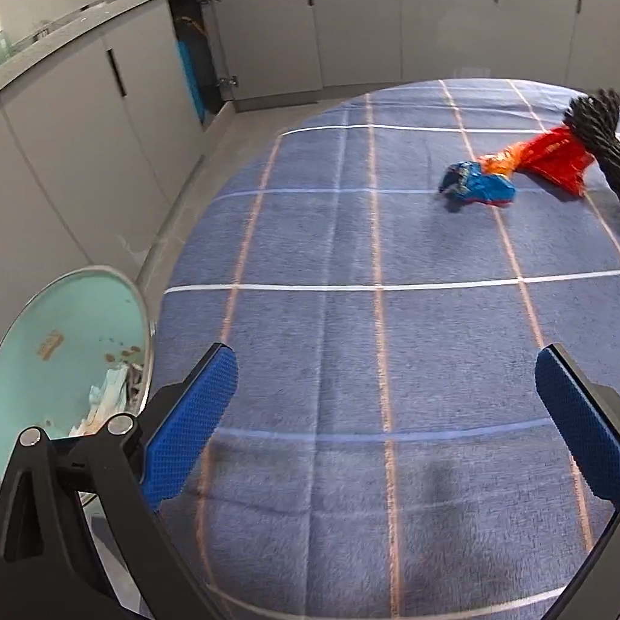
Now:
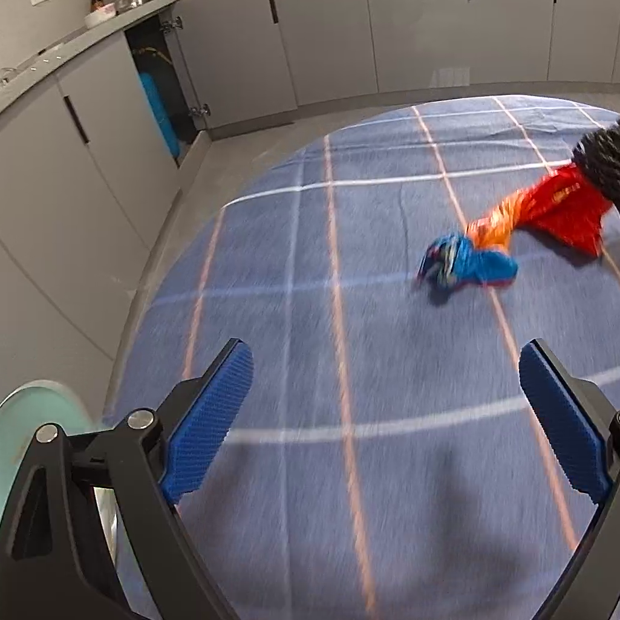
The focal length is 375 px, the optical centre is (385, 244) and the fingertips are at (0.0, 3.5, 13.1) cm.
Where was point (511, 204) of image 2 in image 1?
[513, 150]
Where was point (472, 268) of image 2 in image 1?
[480, 187]
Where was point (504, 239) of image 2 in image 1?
[506, 171]
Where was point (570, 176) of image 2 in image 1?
[561, 134]
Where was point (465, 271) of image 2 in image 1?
[474, 186]
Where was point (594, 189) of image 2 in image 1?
[579, 143]
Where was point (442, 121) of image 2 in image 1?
[463, 92]
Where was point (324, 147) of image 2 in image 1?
[365, 101]
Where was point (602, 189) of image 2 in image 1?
[584, 144]
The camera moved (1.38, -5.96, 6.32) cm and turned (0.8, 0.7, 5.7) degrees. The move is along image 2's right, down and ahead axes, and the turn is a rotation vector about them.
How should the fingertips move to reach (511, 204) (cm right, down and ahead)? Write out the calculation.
In image 1: (513, 150)
Lens distortion: too large to triangulate
Depth by eye ≈ 24.2 cm
Right of the camera ≈ 8.5 cm
Down from the camera ≈ -2.7 cm
Offset = (right, down, depth) - fingertips = (8.5, -2.7, 24.2) - (0.0, 3.5, 13.1) = (8.5, -6.2, 11.1) cm
Would closing now pinch that exact spot? no
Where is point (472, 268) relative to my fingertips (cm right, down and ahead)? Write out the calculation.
In image 1: (480, 187)
Lens distortion: small
Without the rotation = (480, 187) rotated by (-0.8, -0.7, -5.7) degrees = (469, 184)
Parallax in y = 184 - 268 = -84 px
Pixels from centre = 184 - 244 = -60 px
Depth = (focal length * move down - pixels from centre * move ahead) / parallax = (375 * (-5.96) - (-60) * 6.32) / (-84) = (-2235 - (-379.2)) / (-84) = -1855.8 / (-84) = 22.1 cm
Right of the camera ≈ 5.3 cm
Down from the camera ≈ 1.5 cm
Offset = (right, down, depth) - fingertips = (5.3, 1.5, 22.1) - (0.0, 3.5, 13.1) = (5.3, -2.0, 9.0) cm
Would closing now pinch that exact spot? no
